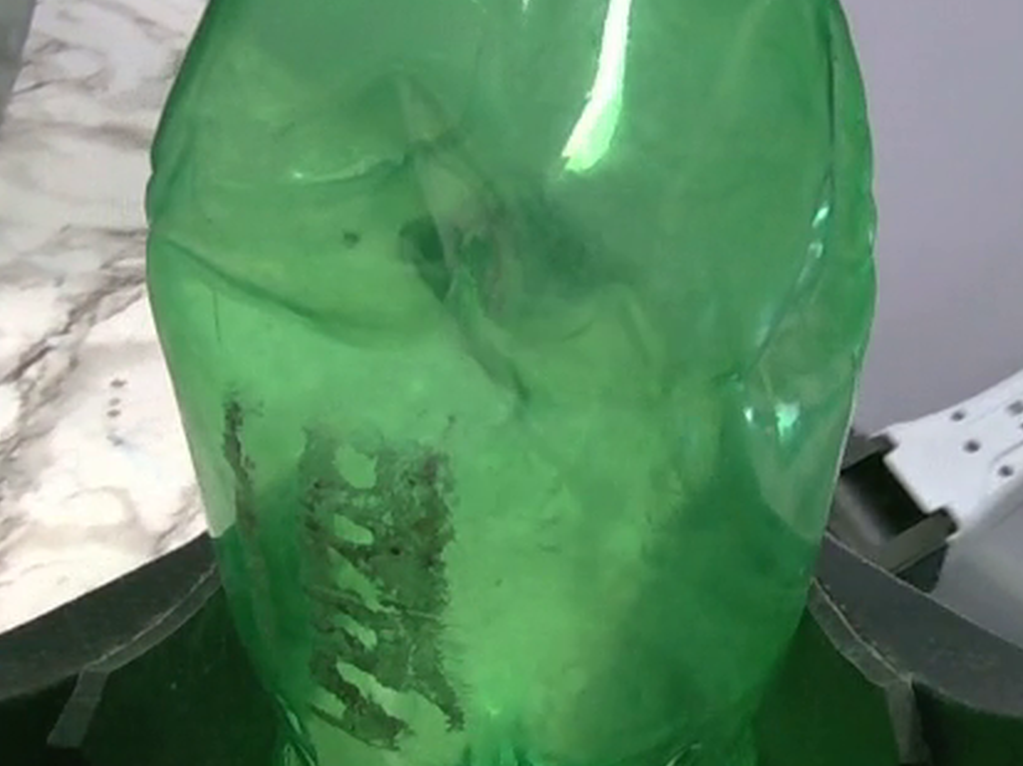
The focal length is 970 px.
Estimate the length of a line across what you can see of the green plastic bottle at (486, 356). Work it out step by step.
Physical size ≈ 5.4 cm
Endpoints: (169, 356), (860, 356)
Apparent size = 860 - 169 = 691 px
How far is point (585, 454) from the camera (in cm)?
7.1
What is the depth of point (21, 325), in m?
0.461
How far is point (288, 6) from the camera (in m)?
0.068
